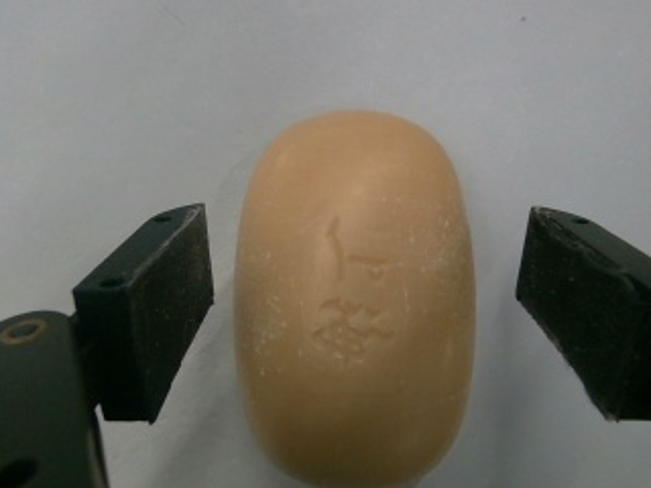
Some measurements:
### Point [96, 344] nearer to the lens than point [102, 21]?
Yep.

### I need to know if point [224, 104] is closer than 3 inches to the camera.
Nope.

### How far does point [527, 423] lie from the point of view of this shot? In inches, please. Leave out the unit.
4.7

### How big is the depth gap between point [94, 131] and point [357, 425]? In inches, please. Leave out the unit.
1.6

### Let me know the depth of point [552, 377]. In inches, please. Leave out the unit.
4.7

